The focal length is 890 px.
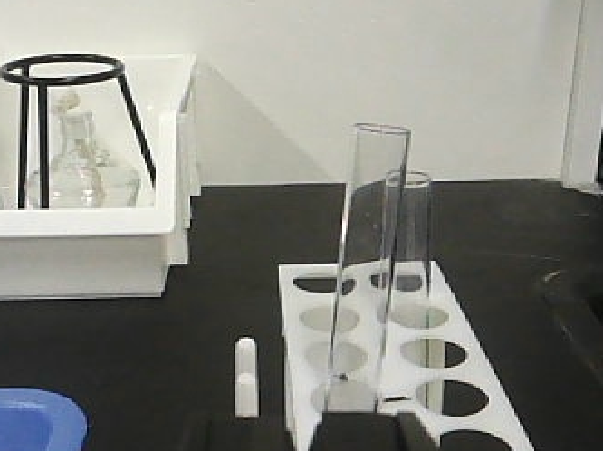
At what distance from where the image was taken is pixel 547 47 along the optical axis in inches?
29.53

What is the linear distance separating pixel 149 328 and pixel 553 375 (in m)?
0.235

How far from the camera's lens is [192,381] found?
1.592ft

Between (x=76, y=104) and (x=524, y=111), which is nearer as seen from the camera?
(x=76, y=104)

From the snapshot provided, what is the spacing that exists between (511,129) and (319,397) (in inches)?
20.53

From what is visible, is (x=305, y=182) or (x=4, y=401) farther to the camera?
(x=305, y=182)

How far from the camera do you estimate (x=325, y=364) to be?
325 mm

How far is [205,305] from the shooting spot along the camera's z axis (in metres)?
0.568

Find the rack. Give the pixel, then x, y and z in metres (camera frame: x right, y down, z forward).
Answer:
[435, 386], at (0.045, 0.054, 0.299)

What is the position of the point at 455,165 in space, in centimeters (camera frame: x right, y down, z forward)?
(13.4, -5.2, 78.5)

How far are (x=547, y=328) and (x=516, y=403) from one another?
0.285 ft

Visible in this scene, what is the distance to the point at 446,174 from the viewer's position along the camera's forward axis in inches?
30.97

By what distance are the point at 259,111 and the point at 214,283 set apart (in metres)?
0.210

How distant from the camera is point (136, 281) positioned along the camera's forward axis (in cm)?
57.0

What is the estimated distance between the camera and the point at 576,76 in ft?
2.482

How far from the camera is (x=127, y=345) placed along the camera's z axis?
20.58 inches

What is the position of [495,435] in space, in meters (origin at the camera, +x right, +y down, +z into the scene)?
(0.060, 0.065, 0.278)

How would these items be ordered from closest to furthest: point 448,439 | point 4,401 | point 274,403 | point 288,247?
point 448,439, point 4,401, point 274,403, point 288,247
